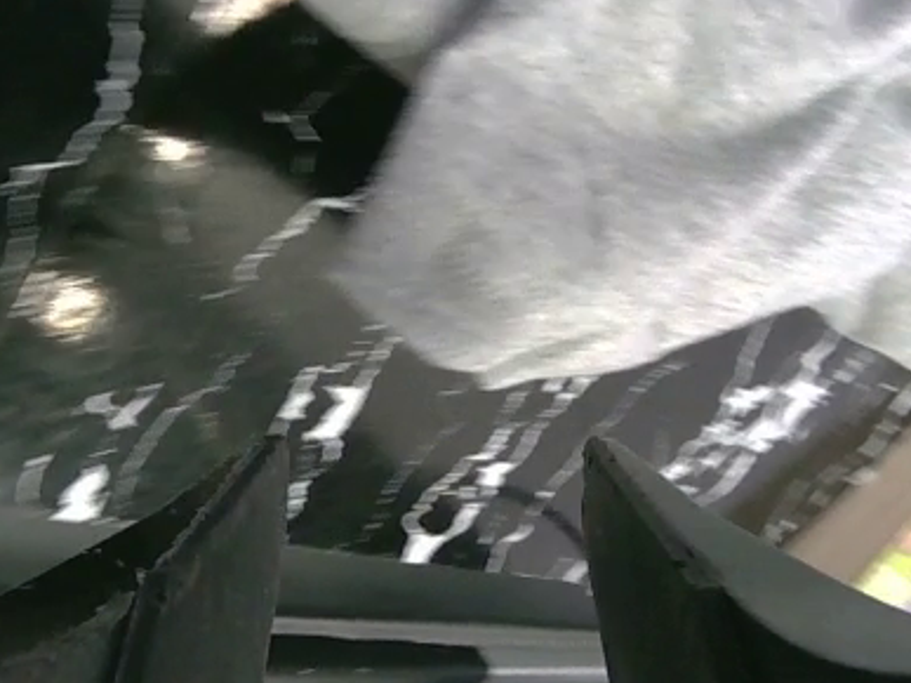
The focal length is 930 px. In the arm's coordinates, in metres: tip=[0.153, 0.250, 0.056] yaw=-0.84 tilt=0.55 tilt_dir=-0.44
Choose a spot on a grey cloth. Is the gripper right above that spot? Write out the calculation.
Grey cloth: pixel (752, 38)
Where the gripper would land: (304, 302)
Gap right in the picture ≈ 0.074 m
Gap up in the picture ≈ 0.050 m
Picture right, in the arm's axes = (cos(yaw), sin(yaw)) = (cos(-0.84), sin(-0.84)) = (0.667, -0.745)
Picture up, in the arm's axes = (-sin(yaw), cos(yaw)) = (0.745, 0.667)
Move = gap right × picture right + gap up × picture up = 0.074 × (0.667, -0.745) + 0.050 × (0.745, 0.667) = (0.087, -0.022) m
New position = tip + move = (0.153, 0.250) + (0.087, -0.022) = (0.240, 0.228) m
Length of the move = √(0.087² + (-0.022)²) = 0.090 m
Lined up (within 0.02 m)? 0.090 ≥ 0.02, so no
